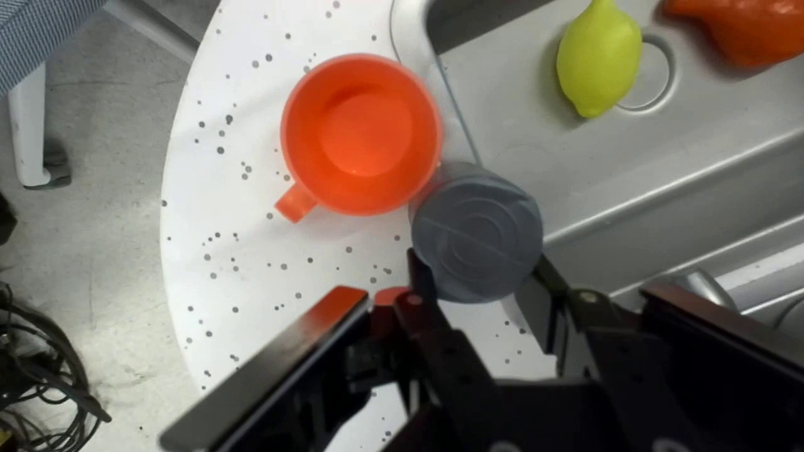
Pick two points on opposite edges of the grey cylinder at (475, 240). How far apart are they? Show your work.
True size ≈ 4.2 cm
Opposite edges: (419, 201), (527, 276)
Size in pixels = √((527 - 419)² + (276 - 201)²) = 131 px
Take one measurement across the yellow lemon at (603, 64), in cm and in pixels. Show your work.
True size ≈ 4.5 cm
Opposite edges: (566, 28), (629, 90)
Size in pixels = √((629 - 566)² + (90 - 28)²) = 88 px
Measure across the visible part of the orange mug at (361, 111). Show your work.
True size ≈ 5.7 cm
Opposite edges: (361, 54), (361, 215)
Size in pixels = 215 - 54 = 161 px
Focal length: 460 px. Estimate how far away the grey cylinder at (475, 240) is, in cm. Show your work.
Distance = focal length · true size / size in pixels = 460 · 4.2 / 131 = 14.7 cm
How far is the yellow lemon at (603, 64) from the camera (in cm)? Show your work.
Distance = focal length · true size / size in pixels = 460 · 4.5 / 88 = 23.5 cm
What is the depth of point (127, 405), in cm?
87.0
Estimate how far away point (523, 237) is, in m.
0.145
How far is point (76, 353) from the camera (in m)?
0.835
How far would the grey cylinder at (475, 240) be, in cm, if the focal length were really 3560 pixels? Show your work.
Distance = focal length · true size / size in pixels = 3560 · 4.2 / 131 = 114.1 cm
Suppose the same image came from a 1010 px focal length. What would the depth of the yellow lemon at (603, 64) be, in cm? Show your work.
Distance = focal length · true size / size in pixels = 1010 · 4.5 / 88 = 51.6 cm
